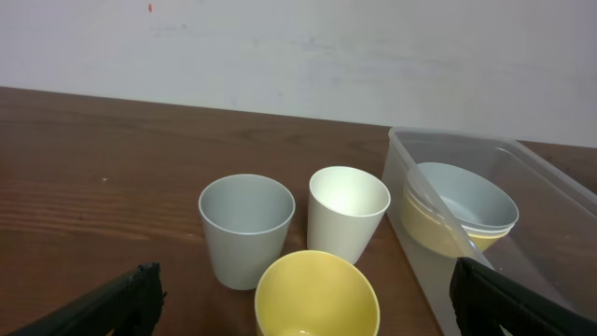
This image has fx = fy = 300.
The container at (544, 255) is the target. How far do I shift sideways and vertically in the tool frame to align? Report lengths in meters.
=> 0.279 right and 0.168 down
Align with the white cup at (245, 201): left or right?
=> left
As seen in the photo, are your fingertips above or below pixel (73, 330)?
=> above
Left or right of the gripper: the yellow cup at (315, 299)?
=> right
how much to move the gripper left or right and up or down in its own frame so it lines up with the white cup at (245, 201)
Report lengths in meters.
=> 0.052 left and 0.082 down
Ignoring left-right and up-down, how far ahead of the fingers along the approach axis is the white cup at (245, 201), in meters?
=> 0.174
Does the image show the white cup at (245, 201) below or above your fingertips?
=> above
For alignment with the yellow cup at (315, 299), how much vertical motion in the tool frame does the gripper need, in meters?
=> 0.115 down
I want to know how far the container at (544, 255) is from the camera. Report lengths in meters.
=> 0.344
